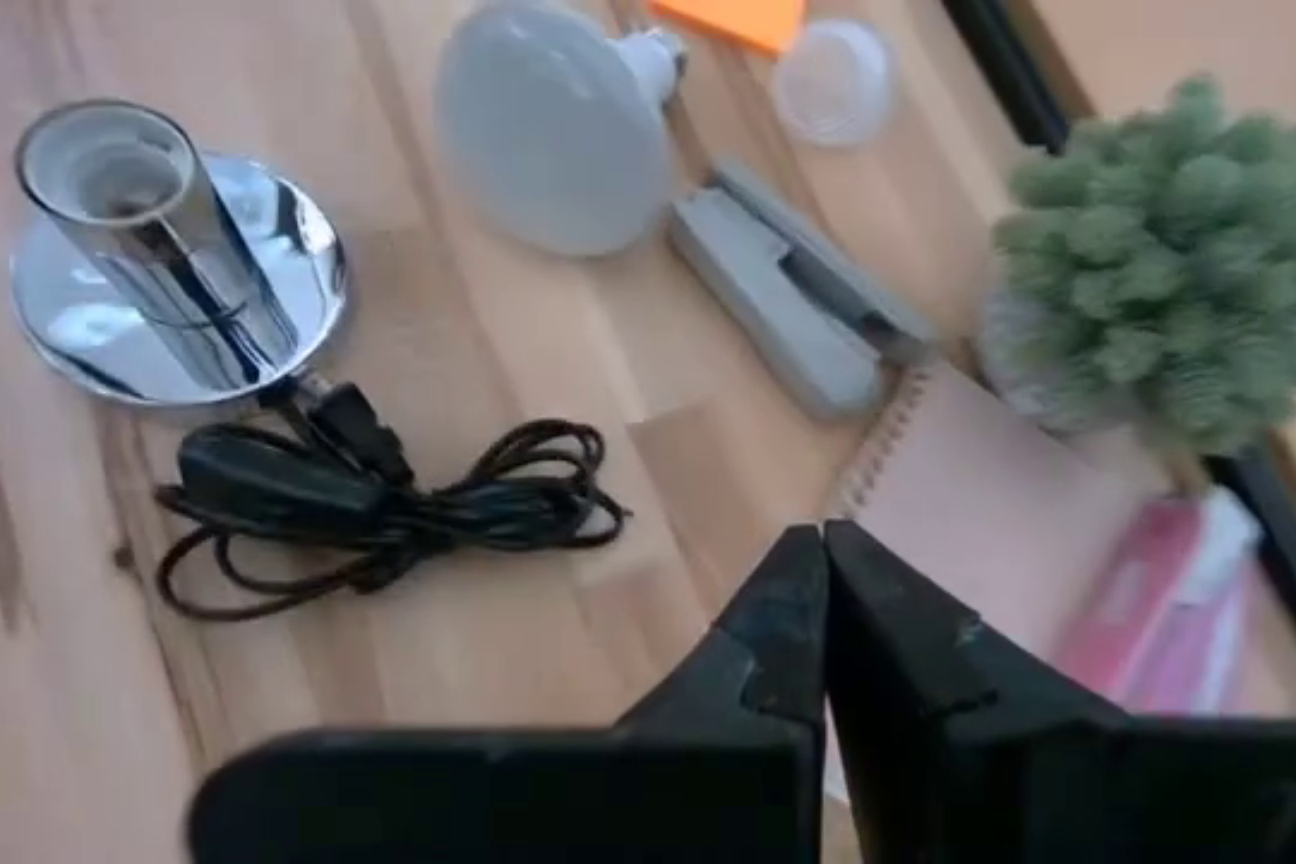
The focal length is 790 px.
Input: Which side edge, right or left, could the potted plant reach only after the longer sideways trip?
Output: Left
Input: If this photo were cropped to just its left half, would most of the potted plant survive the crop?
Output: No
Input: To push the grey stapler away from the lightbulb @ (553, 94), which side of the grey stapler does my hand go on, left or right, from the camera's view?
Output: Left
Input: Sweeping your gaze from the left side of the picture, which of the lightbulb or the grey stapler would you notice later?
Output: The grey stapler
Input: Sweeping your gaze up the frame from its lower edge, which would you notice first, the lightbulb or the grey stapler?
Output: The grey stapler
